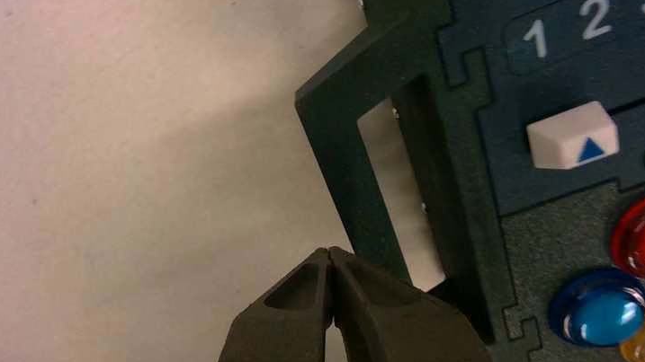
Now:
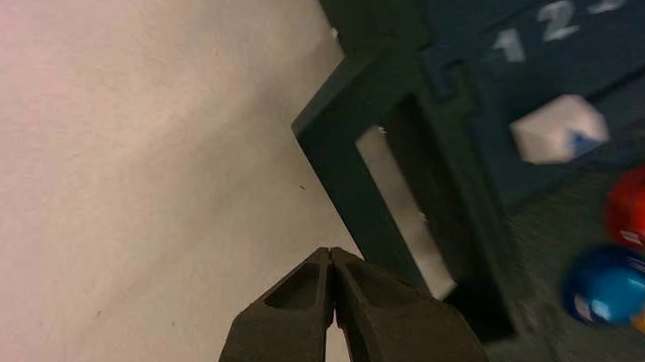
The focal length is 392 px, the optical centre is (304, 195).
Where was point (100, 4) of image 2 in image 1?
out of view
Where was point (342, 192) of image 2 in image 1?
moved
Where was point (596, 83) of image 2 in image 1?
moved
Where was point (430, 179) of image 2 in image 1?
moved
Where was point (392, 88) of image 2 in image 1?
moved
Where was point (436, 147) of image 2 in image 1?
moved
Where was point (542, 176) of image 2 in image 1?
moved
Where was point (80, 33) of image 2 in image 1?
out of view
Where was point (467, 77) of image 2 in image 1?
moved
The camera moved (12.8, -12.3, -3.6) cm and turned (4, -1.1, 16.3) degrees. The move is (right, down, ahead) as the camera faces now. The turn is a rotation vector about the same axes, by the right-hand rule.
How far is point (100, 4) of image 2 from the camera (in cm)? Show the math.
In image 1: out of view, so can't triangulate
Estimated depth ≈ 17.3 cm
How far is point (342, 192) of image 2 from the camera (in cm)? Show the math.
In image 1: it moved, so can't triangulate
Estimated depth ≈ 12.1 cm
